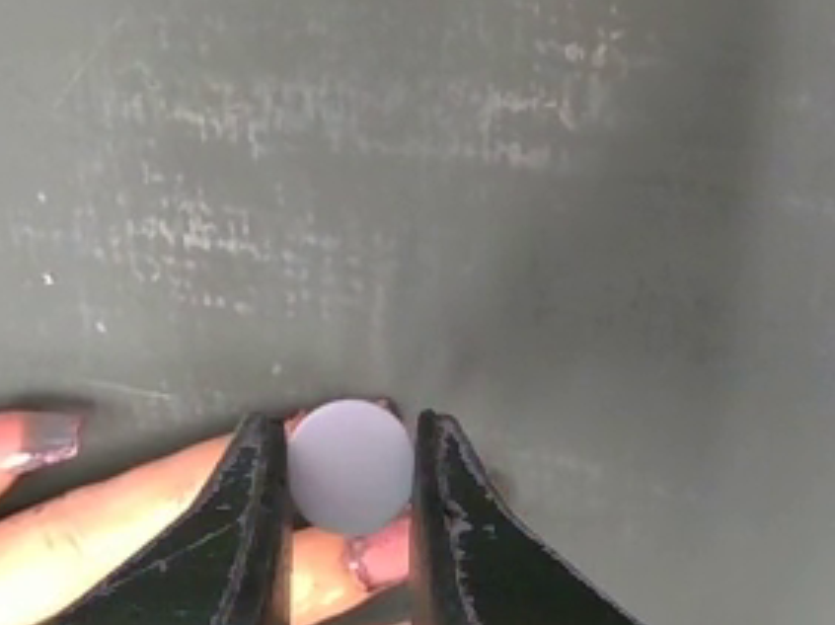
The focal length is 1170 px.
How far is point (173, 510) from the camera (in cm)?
18.2
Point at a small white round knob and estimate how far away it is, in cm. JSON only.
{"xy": [347, 451], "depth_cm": 13.4}
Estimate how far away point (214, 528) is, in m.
0.104
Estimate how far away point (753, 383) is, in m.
0.161
